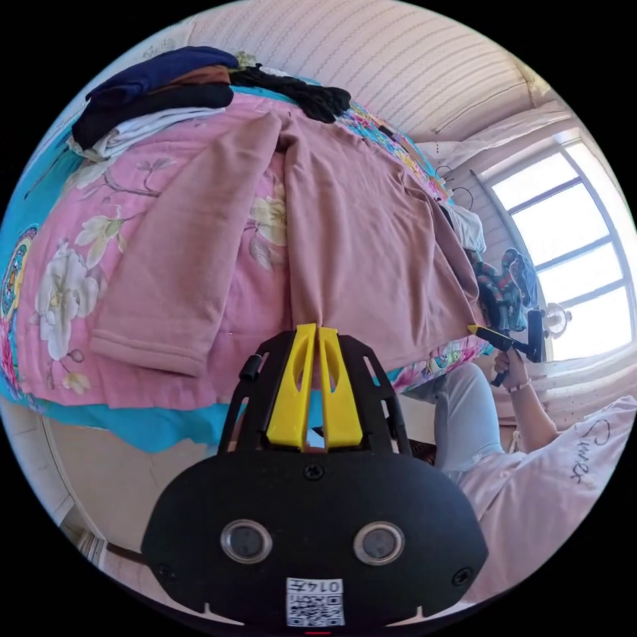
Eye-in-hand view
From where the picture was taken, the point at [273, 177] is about two hundred eighteen millimetres away.
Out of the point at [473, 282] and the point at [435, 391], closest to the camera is the point at [473, 282].
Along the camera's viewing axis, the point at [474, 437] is three hundred twenty-five millimetres out.
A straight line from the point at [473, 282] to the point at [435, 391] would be three hundred fifty-six millimetres long.
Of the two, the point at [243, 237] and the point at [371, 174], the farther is the point at [371, 174].
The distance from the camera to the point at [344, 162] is three hundred twenty-four millimetres.
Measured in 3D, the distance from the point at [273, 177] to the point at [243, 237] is one hundred twenty-six millimetres.
